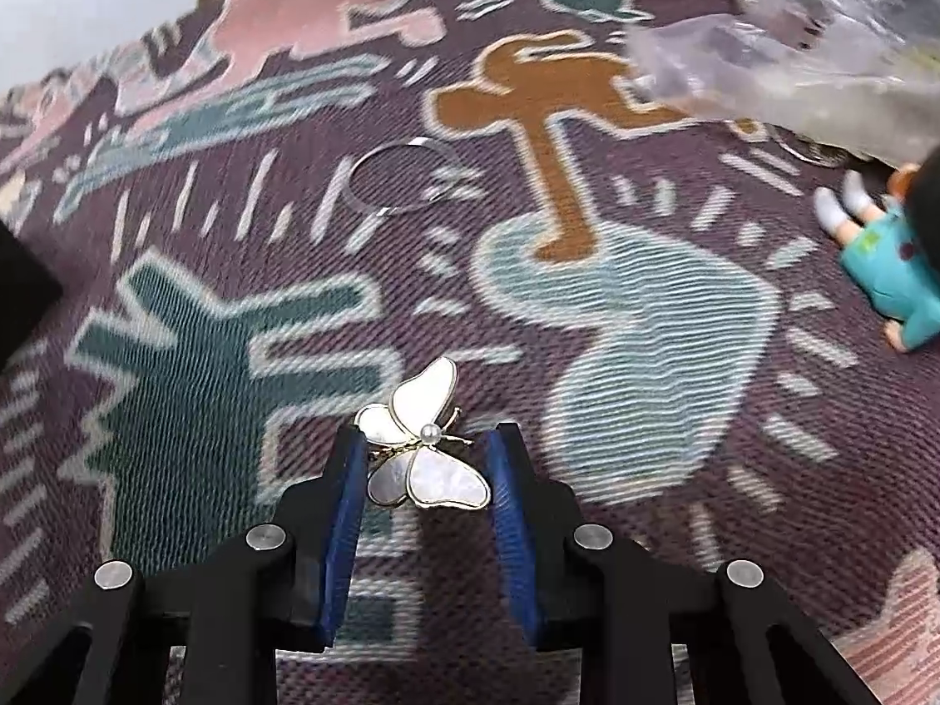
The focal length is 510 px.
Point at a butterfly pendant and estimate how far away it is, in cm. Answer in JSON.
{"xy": [404, 430], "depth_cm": 12.4}
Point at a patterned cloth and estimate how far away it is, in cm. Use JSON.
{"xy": [630, 284], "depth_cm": 16.9}
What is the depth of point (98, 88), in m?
0.367
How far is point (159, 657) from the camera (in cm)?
6.1
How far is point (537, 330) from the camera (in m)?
0.164
